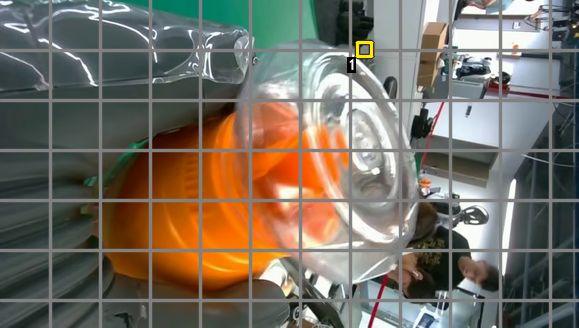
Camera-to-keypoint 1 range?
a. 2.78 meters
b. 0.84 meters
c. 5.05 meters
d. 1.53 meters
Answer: a.
